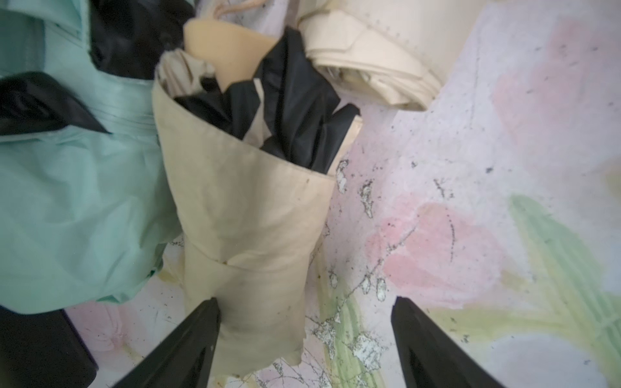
From the lens, the pink floral mat at (x=470, y=168) is about 112 millimetres away.
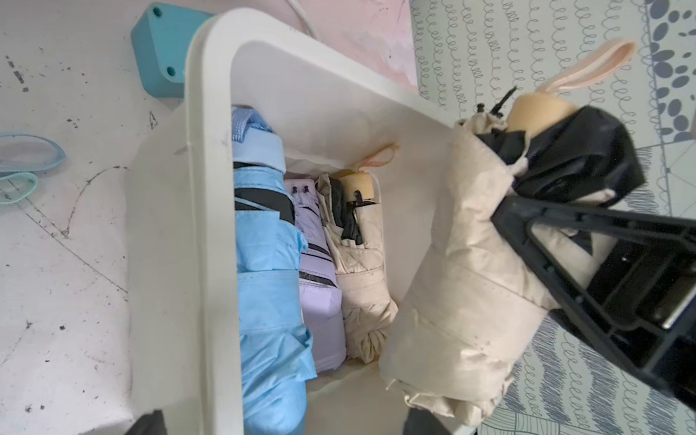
From the lens, the spot at pixel (x=63, y=143) is about 193 millimetres away.
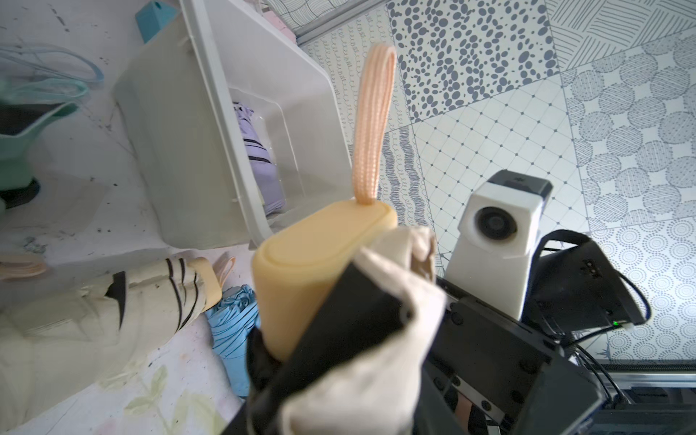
From the lens, the lavender umbrella at (x=259, y=158) is about 366 millimetres away.
